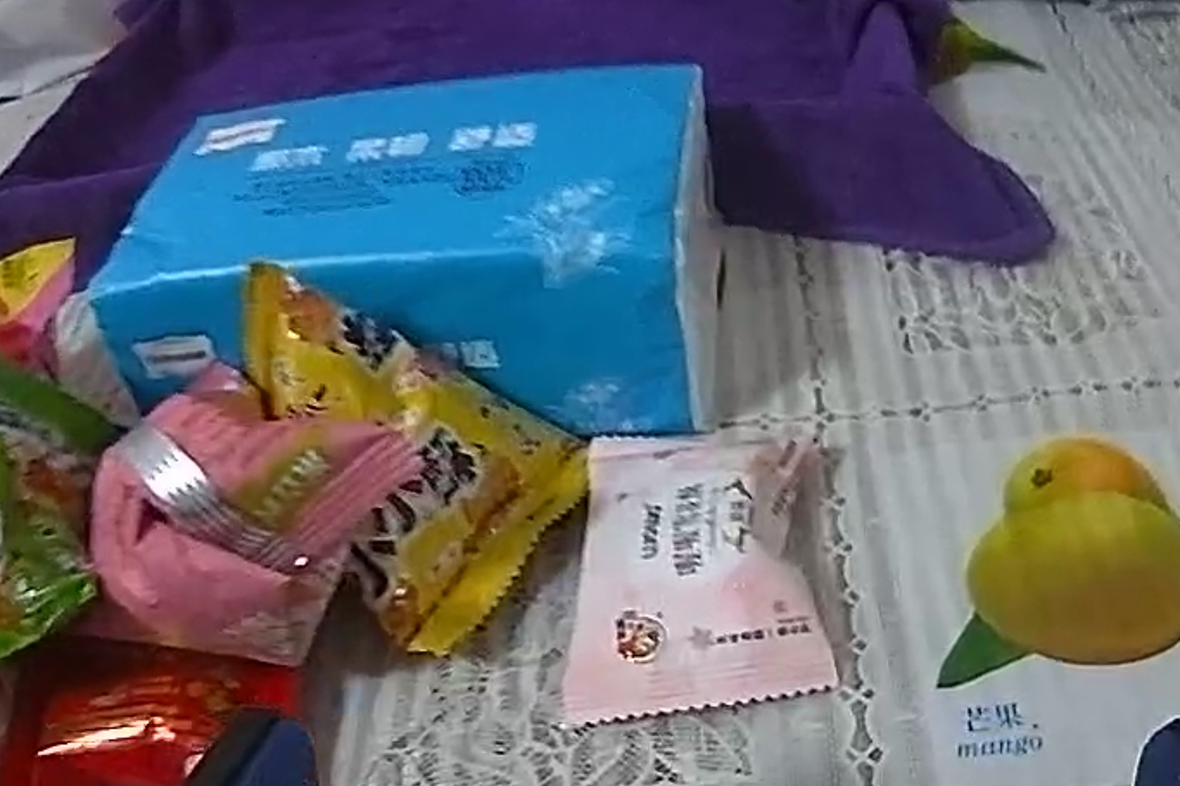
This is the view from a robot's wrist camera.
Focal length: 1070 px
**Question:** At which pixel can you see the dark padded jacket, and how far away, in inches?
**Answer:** Dark padded jacket not found.

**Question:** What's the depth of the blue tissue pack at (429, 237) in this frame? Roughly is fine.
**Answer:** 9 in.

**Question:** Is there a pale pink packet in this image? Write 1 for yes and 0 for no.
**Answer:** 1

